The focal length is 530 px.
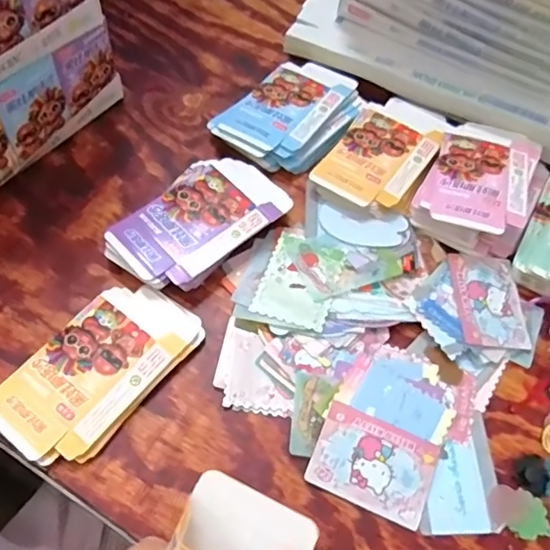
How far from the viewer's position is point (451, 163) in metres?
0.502

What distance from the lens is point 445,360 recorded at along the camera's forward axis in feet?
1.432

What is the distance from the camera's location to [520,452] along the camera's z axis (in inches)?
16.05

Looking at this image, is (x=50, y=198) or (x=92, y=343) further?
(x=50, y=198)

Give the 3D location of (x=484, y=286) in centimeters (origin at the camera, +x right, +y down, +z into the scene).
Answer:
(18.6, 1.0, 46.9)

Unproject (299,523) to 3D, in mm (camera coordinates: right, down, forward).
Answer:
(12, 123, 260)

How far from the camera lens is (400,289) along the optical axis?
45.8 centimetres

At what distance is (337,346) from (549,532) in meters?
0.202

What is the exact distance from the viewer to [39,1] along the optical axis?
411mm

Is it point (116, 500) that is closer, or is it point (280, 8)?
point (116, 500)

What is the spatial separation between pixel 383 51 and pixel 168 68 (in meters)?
0.240

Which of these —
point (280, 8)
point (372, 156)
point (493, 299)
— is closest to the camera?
point (493, 299)

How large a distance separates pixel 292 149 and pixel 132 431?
0.291 meters

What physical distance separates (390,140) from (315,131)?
0.251ft

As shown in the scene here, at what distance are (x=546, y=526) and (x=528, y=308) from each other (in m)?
0.179

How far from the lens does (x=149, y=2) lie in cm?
64.8

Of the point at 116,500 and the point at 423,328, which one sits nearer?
the point at 116,500

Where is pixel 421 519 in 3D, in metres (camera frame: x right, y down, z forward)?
(0.106, 0.176, 0.380)

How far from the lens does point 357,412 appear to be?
1.334ft

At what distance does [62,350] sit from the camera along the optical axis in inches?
16.08

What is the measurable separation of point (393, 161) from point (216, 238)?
0.196 metres

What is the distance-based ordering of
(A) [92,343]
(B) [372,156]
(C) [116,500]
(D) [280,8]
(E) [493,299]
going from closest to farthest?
1. (C) [116,500]
2. (A) [92,343]
3. (E) [493,299]
4. (B) [372,156]
5. (D) [280,8]

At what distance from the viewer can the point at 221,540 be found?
0.864 ft
